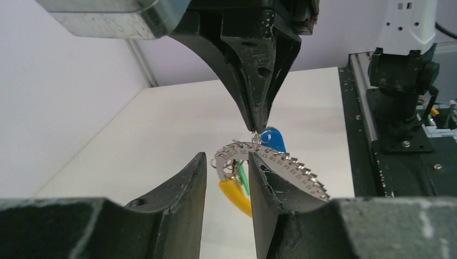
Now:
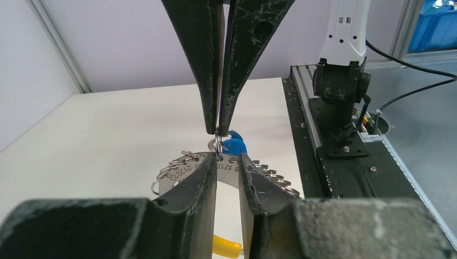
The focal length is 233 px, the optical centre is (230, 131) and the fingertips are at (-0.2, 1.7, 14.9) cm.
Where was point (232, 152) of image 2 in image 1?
[269, 145]
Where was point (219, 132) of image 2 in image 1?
[256, 130]
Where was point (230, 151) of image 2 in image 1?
[268, 144]
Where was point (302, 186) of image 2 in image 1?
[352, 180]
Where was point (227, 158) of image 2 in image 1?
[263, 149]
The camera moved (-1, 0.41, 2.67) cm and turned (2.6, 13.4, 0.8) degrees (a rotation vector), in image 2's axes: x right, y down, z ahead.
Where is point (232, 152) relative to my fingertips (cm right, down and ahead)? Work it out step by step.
Match in image 1: (269, 145)
Lens distortion: too large to triangulate
Depth ≈ 16.0 cm
Right of the camera = (x − centre x) × depth / focal length = (232 − 230) × 16.0 / 233 = 0.1 cm
Down from the camera = (y − centre y) × depth / focal length = (152 − 131) × 16.0 / 233 = 1.4 cm
From the fingertips = (right, down, depth) − fingertips = (0.1, 1.4, 16.0) − (-0.2, 1.7, 14.9) = (0.3, -0.3, 1.1) cm
Between the fingers? maybe
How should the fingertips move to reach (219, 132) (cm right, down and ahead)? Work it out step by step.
Match in image 1: (256, 130)
Lens distortion: too large to triangulate
Depth ≈ 14.5 cm
Right of the camera = (x − centre x) × depth / focal length = (219 − 230) × 14.5 / 233 = -0.7 cm
Down from the camera = (y − centre y) × depth / focal length = (132 − 131) × 14.5 / 233 = 0.1 cm
From the fingertips = (right, down, depth) − fingertips = (-0.7, 0.1, 14.5) − (-0.2, 1.7, 14.9) = (-0.5, -1.6, -0.4) cm
Between the fingers? maybe
